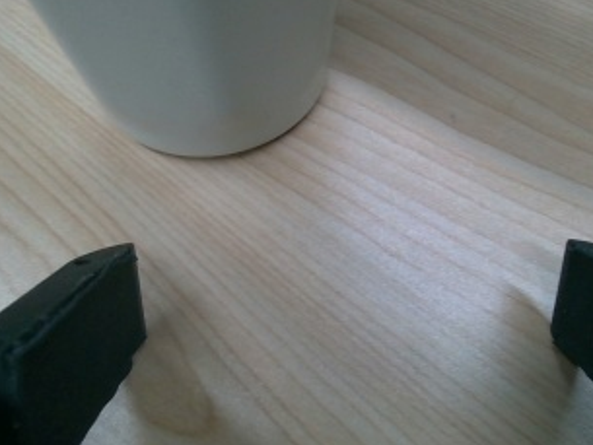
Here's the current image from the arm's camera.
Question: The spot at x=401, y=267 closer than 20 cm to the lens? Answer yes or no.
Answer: yes

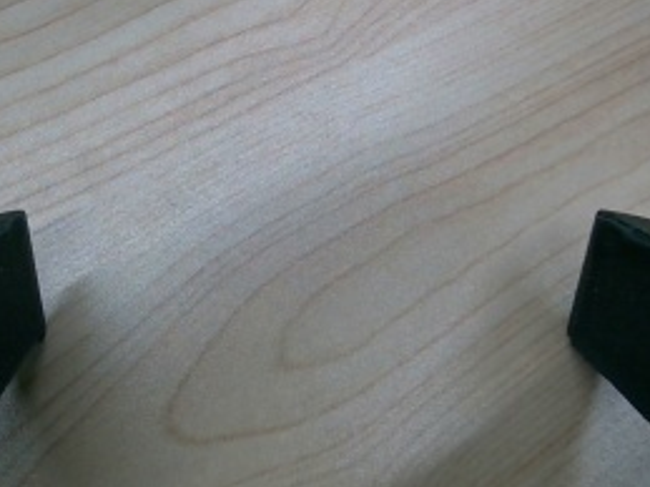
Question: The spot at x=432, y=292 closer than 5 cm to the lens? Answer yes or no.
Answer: no

